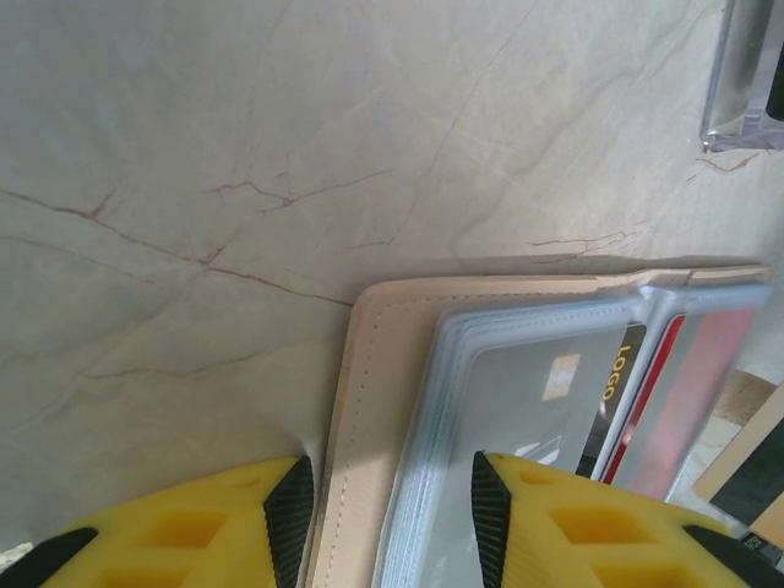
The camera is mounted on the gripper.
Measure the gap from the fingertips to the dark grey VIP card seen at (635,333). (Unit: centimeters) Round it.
around 7 centimeters

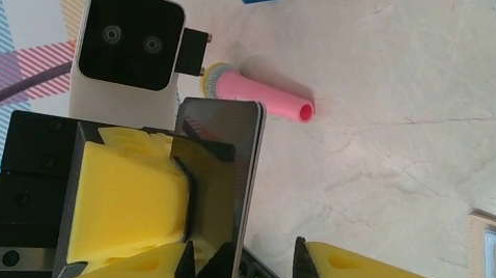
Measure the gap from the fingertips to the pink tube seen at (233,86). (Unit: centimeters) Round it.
around 36 centimeters

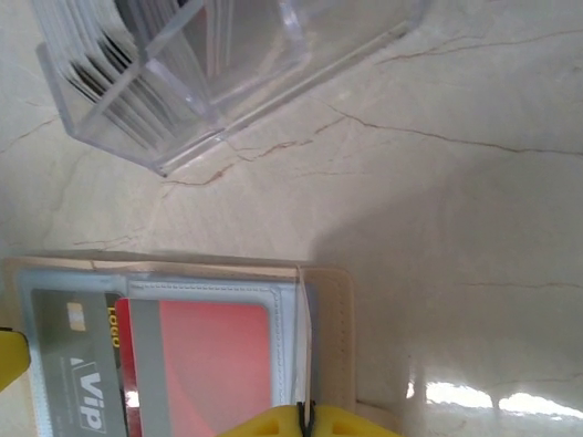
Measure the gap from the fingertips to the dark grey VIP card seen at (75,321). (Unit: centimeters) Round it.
around 12 centimeters

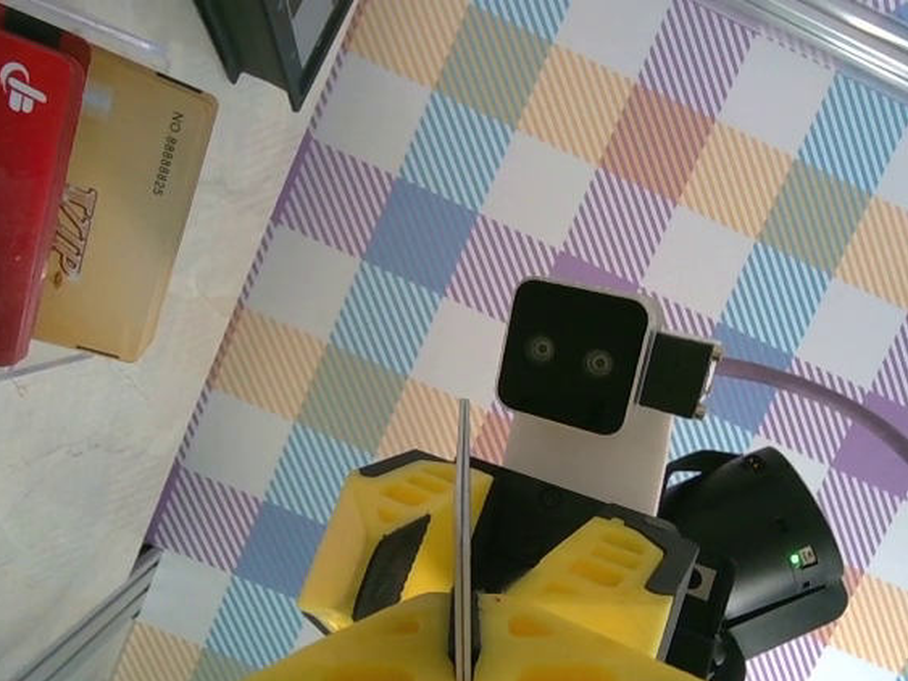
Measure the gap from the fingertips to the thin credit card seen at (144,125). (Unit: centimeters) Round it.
around 17 centimeters

